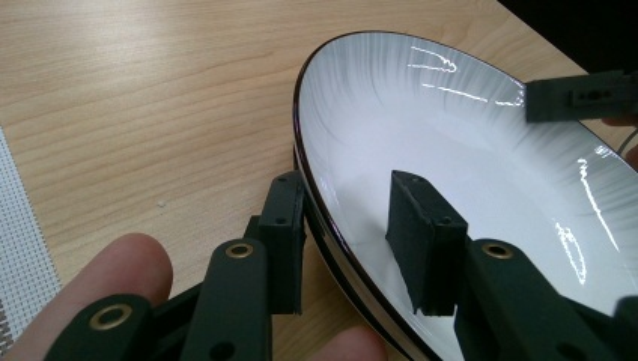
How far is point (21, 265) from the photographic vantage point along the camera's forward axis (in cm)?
10.6

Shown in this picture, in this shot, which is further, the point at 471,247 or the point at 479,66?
the point at 479,66

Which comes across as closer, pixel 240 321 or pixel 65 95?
pixel 240 321

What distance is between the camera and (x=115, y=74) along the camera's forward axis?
0.161 m

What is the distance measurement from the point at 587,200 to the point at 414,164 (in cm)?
10.0

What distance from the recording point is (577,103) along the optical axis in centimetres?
16.6

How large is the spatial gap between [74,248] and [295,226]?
9.1 cm

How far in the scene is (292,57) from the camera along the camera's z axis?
0.213m

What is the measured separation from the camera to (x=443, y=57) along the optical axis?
183mm

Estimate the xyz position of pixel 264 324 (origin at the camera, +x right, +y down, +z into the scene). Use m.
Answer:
(-0.008, 0.023, 0.051)

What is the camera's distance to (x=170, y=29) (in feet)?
0.632

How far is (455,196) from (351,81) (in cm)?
7.9

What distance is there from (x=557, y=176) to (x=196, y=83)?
0.682 feet

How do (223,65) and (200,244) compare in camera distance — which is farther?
(223,65)

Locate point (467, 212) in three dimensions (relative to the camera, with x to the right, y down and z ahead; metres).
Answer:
(0.076, 0.017, 0.165)

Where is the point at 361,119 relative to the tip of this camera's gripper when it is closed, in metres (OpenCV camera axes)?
(0.011, -0.036, 0.048)

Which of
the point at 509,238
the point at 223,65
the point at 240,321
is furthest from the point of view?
the point at 223,65

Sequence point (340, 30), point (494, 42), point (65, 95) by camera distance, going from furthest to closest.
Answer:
point (494, 42)
point (340, 30)
point (65, 95)

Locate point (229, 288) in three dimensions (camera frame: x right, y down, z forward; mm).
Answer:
(-15, 19, 57)

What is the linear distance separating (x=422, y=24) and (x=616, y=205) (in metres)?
0.220

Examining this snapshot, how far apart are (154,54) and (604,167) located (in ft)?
0.826

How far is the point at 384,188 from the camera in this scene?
14.3cm

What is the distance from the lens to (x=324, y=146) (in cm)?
12.7

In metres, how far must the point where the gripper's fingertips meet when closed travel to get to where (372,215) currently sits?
0.019

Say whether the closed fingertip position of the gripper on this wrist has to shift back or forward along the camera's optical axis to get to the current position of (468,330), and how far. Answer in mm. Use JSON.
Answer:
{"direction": "back", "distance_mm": 47}

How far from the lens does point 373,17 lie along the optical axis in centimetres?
28.8

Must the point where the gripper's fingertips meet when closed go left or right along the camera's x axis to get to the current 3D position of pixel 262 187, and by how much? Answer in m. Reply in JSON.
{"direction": "left", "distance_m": 0.036}
